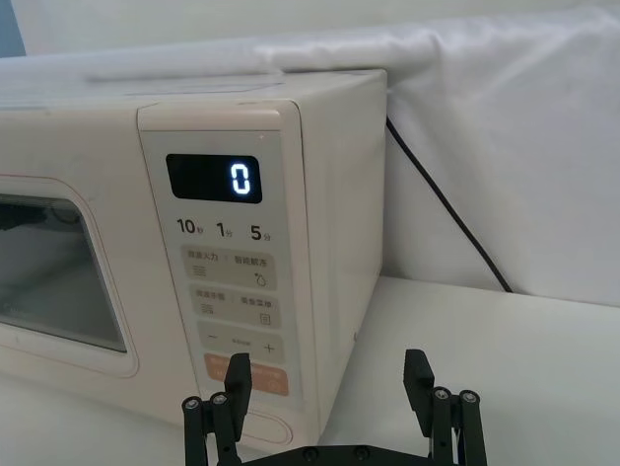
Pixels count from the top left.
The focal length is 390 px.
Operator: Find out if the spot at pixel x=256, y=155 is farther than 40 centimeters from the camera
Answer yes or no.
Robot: no
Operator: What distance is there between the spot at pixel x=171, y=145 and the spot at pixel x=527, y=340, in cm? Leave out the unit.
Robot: 38.4
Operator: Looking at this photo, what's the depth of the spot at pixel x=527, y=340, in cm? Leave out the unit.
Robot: 39.1
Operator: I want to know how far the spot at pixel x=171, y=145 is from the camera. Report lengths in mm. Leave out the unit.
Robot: 195
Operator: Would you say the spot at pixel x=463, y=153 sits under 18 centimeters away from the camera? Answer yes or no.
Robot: no
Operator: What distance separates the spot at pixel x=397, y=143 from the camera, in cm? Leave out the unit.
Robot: 44.6
